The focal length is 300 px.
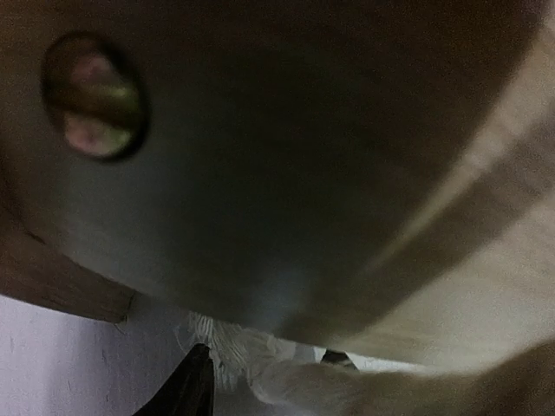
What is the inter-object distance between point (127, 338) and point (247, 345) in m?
0.045

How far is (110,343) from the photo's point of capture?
0.091 metres

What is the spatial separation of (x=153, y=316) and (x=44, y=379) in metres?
0.055

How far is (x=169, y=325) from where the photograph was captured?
9.9 centimetres

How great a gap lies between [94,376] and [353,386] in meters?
0.090

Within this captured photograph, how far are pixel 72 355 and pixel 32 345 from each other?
0.062 ft

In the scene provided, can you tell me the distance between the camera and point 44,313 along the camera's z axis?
0.286ft

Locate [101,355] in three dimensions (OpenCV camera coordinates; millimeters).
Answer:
(-63, 56, 87)

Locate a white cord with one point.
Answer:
(295, 381)

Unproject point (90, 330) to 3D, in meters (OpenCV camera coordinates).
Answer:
(-0.068, 0.048, 0.090)

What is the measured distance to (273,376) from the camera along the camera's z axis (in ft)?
0.287

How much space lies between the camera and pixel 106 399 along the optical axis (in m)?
0.081

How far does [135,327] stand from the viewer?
0.314 ft

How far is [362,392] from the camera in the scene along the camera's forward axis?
0.063 meters

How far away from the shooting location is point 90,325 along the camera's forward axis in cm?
9.1
